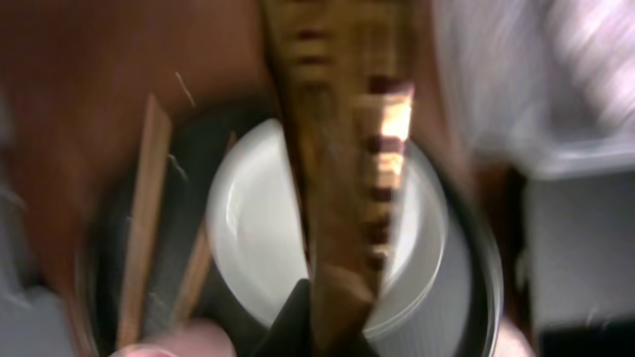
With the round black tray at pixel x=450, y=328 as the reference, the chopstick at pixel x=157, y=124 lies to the left in the picture.
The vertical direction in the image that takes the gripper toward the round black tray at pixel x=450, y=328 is down.
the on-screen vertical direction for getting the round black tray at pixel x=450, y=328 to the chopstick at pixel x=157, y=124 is up
